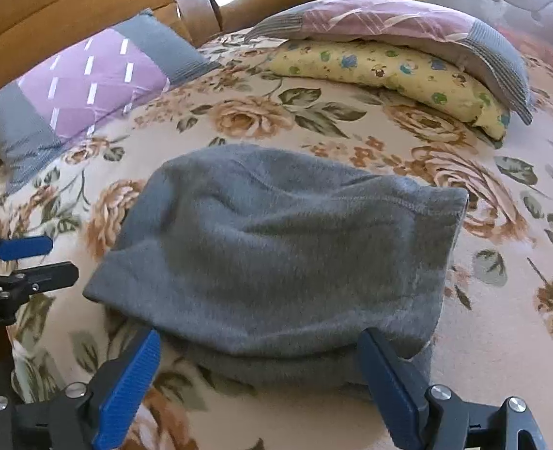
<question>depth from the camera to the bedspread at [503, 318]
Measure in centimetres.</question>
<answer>20.1</answer>
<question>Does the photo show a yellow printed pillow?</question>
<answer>Yes.</answer>
